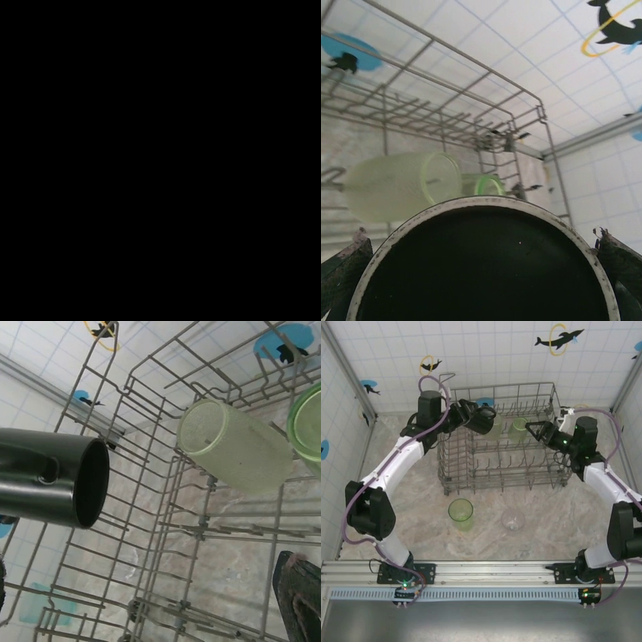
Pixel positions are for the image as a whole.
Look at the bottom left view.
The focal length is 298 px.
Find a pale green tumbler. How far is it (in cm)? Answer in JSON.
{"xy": [236, 444], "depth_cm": 26.7}
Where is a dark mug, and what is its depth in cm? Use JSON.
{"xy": [38, 479], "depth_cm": 21.8}
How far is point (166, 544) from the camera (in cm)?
49.0
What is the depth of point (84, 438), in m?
0.241
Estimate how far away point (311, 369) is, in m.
0.412
